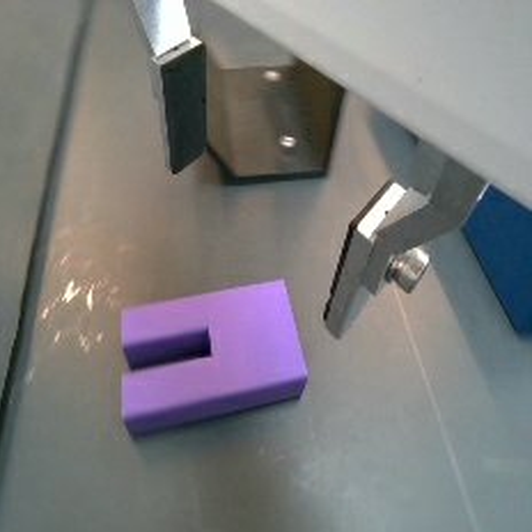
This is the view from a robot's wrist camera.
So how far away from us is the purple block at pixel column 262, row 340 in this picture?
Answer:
8.1 in.
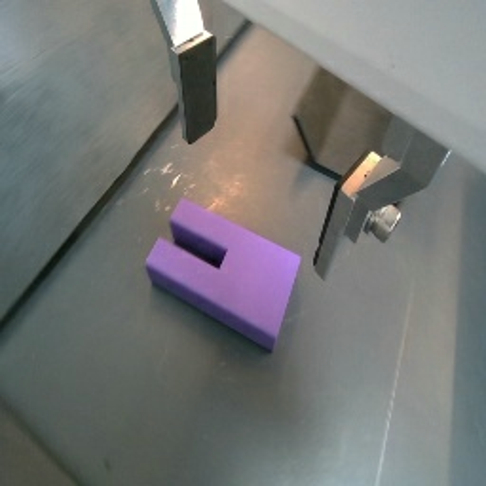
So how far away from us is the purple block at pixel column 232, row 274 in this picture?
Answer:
8.2 in.
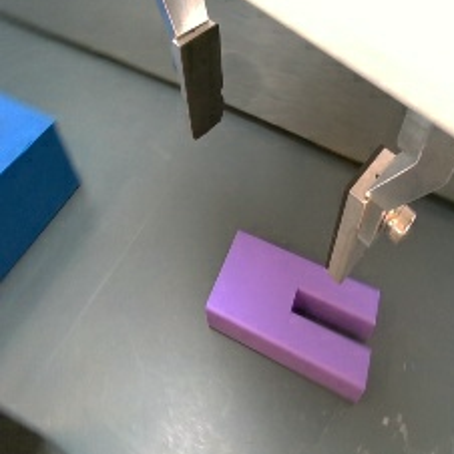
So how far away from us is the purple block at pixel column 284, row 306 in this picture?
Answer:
7.7 in.
